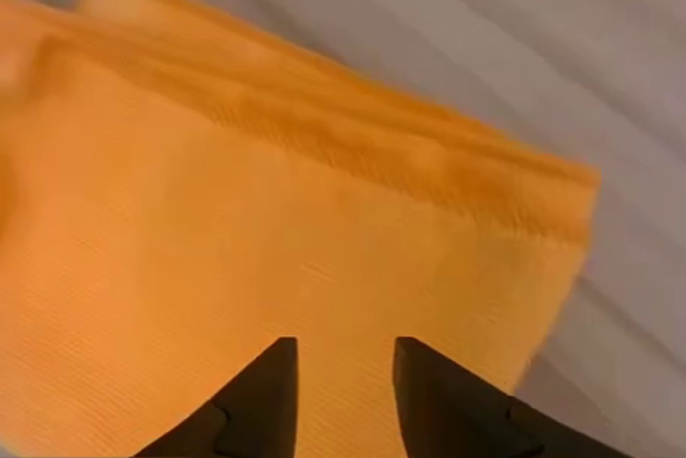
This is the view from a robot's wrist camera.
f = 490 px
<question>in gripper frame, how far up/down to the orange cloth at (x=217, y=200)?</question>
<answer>Go 0.023 metres up.</answer>
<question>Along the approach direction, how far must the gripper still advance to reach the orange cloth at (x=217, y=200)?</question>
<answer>Something like 0.052 metres.</answer>
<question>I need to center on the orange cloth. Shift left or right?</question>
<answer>Pretty sure it's left.</answer>
